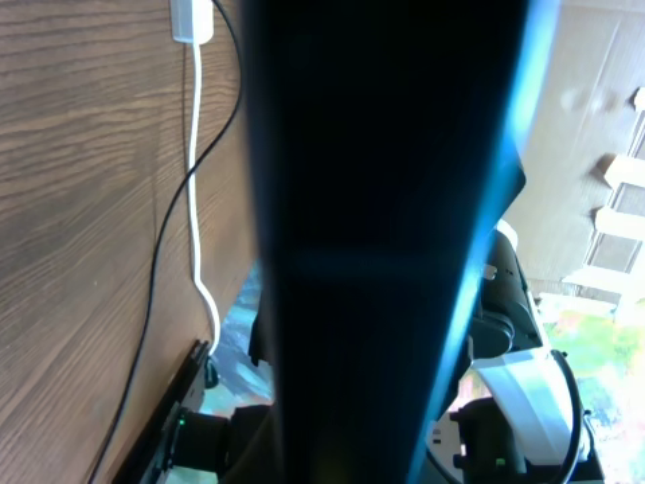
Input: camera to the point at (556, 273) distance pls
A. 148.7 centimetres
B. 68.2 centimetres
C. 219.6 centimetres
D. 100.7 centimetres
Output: D. 100.7 centimetres
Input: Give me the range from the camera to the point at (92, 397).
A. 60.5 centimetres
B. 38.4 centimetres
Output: B. 38.4 centimetres
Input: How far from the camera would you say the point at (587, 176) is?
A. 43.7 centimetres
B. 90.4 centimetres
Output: B. 90.4 centimetres
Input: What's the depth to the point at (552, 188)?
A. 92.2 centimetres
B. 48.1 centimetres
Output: A. 92.2 centimetres
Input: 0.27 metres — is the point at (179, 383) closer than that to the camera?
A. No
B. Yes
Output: A. No
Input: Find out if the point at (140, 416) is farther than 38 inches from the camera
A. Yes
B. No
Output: B. No
